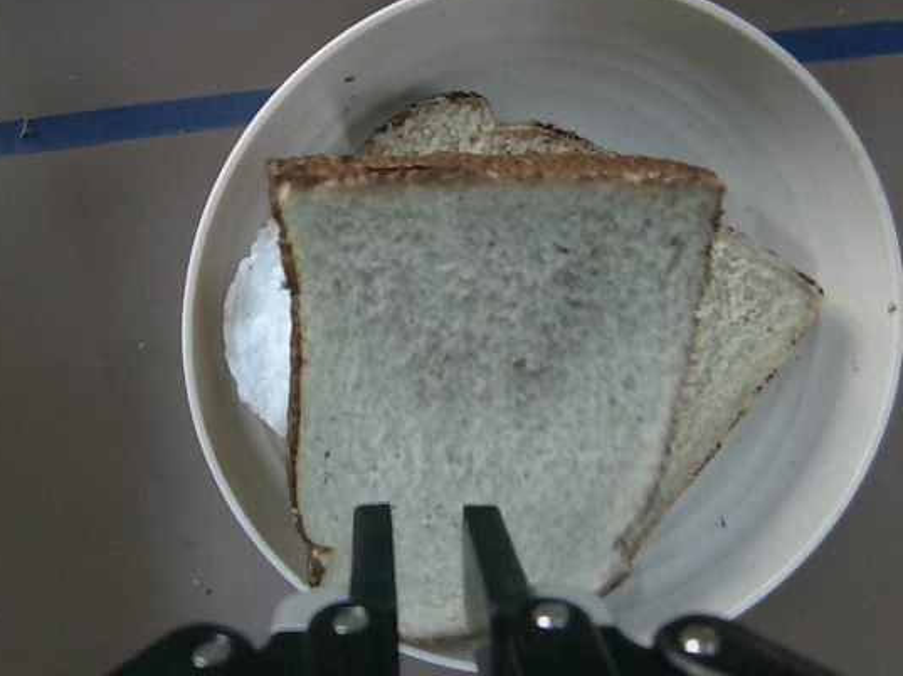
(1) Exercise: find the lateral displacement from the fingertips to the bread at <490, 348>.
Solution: right by 19 millimetres
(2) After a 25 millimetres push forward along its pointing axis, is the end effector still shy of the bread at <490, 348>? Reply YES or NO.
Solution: YES
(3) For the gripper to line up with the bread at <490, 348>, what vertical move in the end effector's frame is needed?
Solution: up by 35 millimetres
